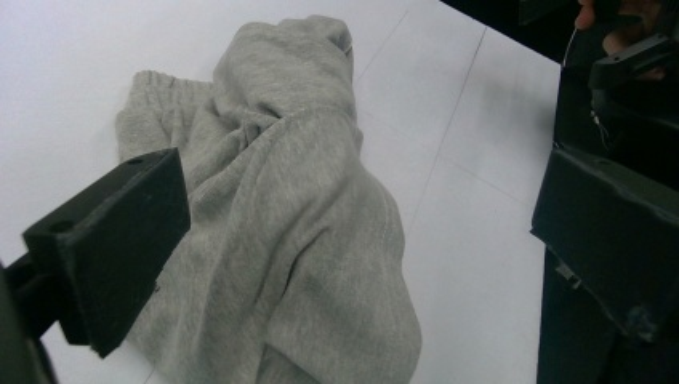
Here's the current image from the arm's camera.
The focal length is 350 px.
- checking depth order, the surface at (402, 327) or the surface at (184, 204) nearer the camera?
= surface at (184, 204)
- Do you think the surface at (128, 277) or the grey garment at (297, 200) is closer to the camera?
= surface at (128, 277)
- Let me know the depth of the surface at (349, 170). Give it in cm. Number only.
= 16
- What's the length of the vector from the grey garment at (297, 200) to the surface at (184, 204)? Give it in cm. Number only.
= 6
